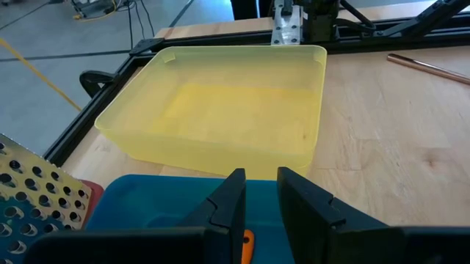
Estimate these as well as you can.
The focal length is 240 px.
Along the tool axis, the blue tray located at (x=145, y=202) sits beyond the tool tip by 10.0 cm.
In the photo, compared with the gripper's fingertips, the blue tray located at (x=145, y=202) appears lower.
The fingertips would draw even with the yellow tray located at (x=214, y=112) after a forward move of 25.0 cm.
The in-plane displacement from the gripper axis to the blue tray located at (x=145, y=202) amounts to 10.0 cm to the left and 8.7 cm down.
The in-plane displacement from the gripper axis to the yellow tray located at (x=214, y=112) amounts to 4.4 cm to the left and 3.5 cm down.
